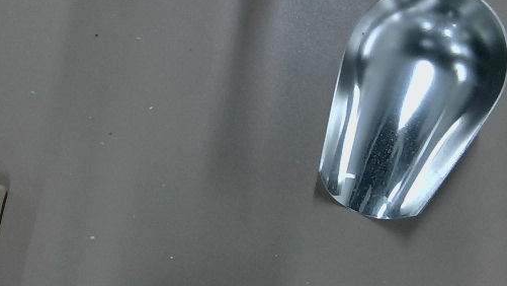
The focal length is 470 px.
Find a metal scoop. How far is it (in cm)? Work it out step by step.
Location: (421, 77)
Edge pixels: (361, 19), (494, 104)
Size in the image = √((494 - 361)² + (104 - 19)²) = 158 px
Physical size ≈ 9.7 cm
Depth = focal length × physical size / size in the image = 470 × 9.7 / 158 = 28.9 cm
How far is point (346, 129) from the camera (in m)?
0.298
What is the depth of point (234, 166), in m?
0.321
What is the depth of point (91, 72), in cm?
33.5
